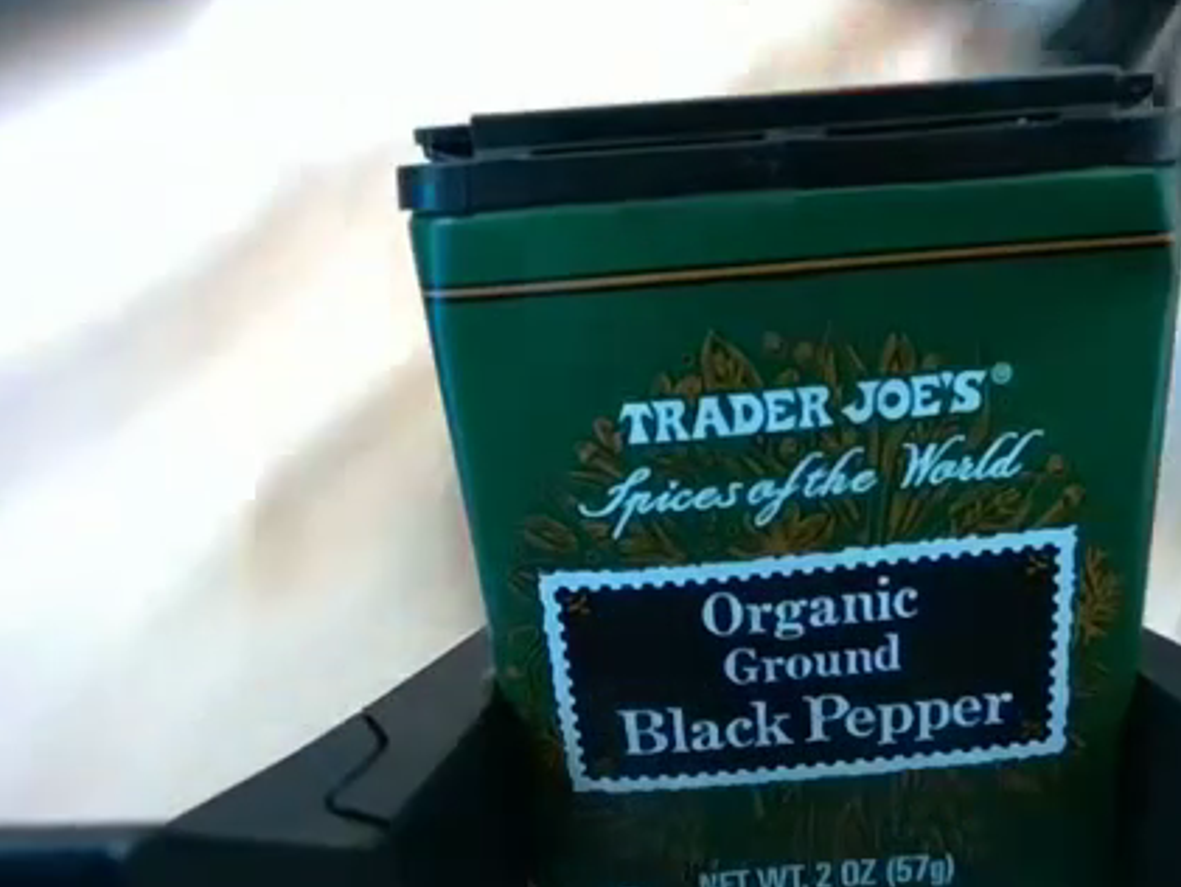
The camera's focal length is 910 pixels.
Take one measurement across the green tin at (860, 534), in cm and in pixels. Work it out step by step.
Real size ≈ 5.3 cm
Opposite edges: (481, 563), (1152, 512)
Apparent size = √((1152 − 481)² + (563 − 512)²) = 673 px
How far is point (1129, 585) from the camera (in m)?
0.073
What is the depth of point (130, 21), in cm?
39.9
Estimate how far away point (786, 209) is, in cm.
6.2
